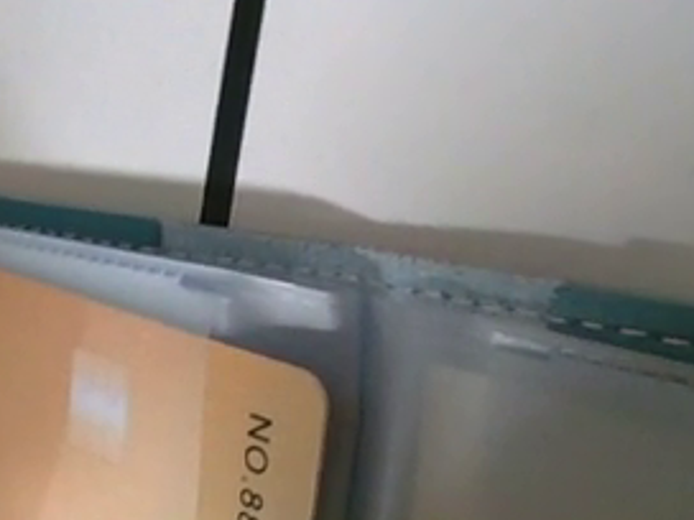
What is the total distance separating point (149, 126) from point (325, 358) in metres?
0.033

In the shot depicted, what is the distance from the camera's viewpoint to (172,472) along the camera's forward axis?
10.1cm

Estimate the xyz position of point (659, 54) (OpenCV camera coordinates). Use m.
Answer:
(0.023, -0.015, 0.078)

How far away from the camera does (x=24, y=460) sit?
114 mm

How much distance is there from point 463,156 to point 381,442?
26mm

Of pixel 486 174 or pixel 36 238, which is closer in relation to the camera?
pixel 486 174

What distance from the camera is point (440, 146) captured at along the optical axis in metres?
0.089

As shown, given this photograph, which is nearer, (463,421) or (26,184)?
(463,421)

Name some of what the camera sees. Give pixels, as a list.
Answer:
- clear sleeve [593,503]

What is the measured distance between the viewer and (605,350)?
0.267ft

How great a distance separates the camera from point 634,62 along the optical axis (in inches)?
3.13

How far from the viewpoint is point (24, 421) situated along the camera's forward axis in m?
0.113

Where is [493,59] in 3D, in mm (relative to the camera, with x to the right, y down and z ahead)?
(12, -16, 86)

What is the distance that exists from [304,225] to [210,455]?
24 mm

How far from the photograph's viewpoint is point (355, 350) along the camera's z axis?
0.304 feet

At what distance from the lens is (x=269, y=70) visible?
99 millimetres

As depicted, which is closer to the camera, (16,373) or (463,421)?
(463,421)

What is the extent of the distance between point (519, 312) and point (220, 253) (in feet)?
0.106
